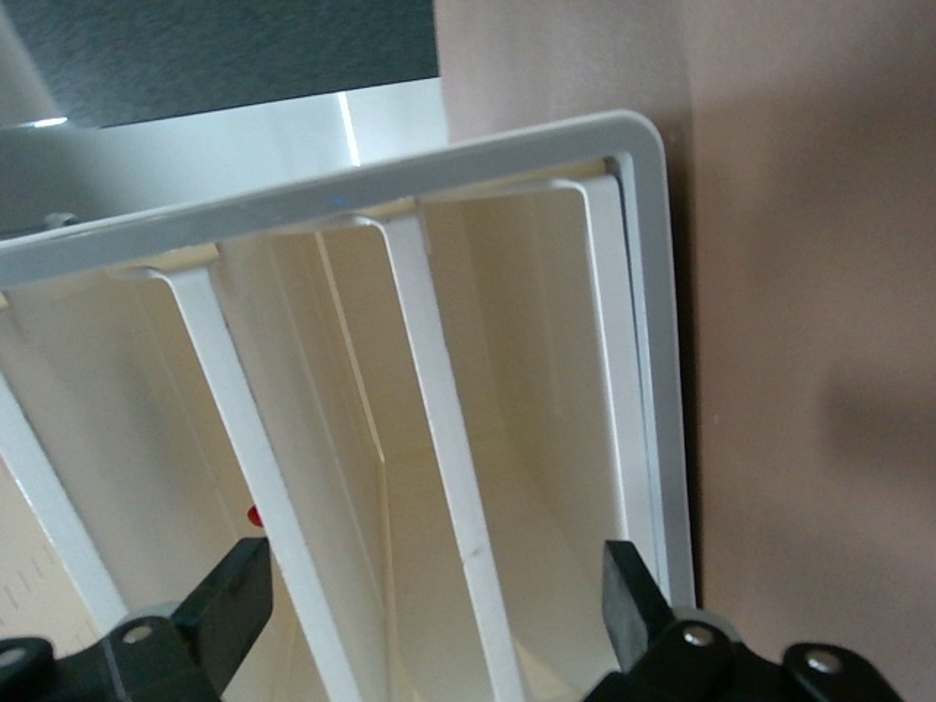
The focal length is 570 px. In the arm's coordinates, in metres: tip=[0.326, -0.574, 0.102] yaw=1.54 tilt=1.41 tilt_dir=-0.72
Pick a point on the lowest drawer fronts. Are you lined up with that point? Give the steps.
Lowest drawer fronts: pixel (440, 438)
Going straight down, the gripper lands at: (766, 477)
Offset right in the picture ~ -0.049 m
Offset up in the picture ~ -0.013 m (measured in the arm's xy plane; from this camera angle, the point appears above the landing spot)
Picture right, in the arm's axes = (cos(yaw), sin(yaw)) = (cos(1.54), sin(1.54)) = (0.031, 1.000)
Picture up, in the arm's axes = (-sin(yaw), cos(yaw)) = (-1.000, 0.031)
Move = offset right * picture right + offset up * picture up = -0.049 * (0.031, 1.000) + (-0.013) * (-1.000, 0.031) = (0.011, -0.049) m
New position = tip + move = (0.326, -0.574) + (0.011, -0.049) = (0.337, -0.623) m
Length of the move = sqrt(0.011**2 + (-0.049)**2) = 0.050 m
Lined up (within 0.02 m)? 0.050 >= 0.02, so no
